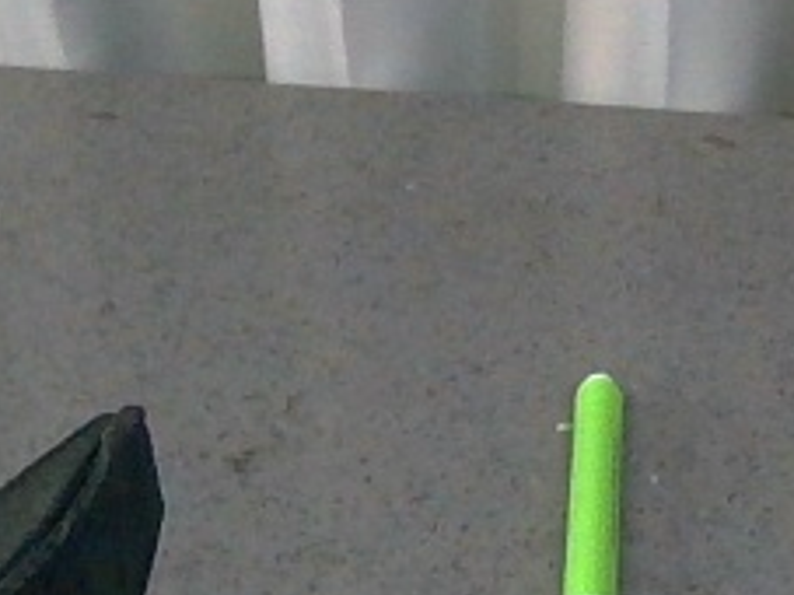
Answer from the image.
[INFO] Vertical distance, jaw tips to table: 25.2 cm
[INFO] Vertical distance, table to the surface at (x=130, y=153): 0.0 cm
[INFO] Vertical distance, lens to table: 32.2 cm
